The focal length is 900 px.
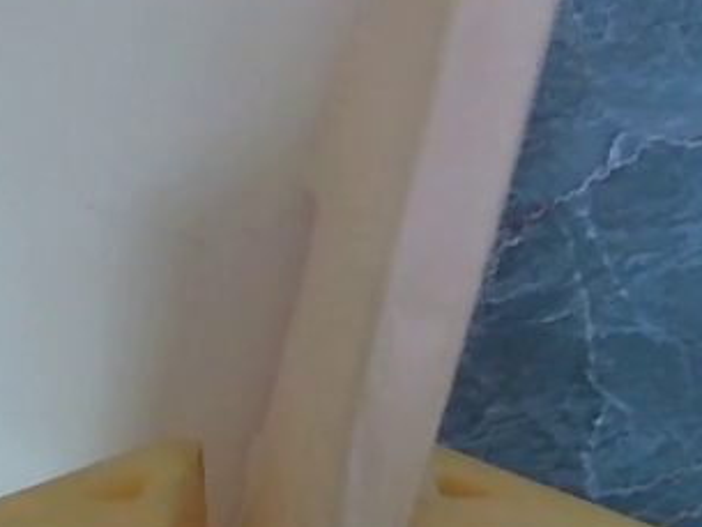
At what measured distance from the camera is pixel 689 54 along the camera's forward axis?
3.93 inches

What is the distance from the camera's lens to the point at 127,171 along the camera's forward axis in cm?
10.1

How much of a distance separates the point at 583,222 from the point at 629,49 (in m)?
0.020

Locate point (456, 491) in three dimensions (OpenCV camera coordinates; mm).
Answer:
(9, 20, 83)

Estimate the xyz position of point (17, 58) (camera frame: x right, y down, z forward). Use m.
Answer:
(-0.039, -0.024, 0.101)

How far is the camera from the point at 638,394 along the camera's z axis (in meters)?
0.104

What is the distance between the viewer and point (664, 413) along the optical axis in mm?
104

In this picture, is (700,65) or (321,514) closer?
(321,514)

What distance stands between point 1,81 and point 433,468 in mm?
64

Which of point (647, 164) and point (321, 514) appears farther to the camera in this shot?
point (647, 164)

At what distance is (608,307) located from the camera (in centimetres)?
10.3

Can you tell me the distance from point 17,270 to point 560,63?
67 millimetres

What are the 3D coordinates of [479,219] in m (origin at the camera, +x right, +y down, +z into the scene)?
(0.009, -0.003, 0.064)

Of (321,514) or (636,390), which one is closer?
(321,514)

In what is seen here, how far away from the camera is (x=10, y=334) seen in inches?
4.09

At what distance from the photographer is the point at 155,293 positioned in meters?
0.103

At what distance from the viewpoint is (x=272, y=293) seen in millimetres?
102

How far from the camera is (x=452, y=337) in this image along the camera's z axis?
6.5 cm

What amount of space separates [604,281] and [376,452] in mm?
45

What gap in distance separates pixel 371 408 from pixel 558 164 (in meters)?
0.046

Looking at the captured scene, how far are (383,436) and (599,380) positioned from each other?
44 mm
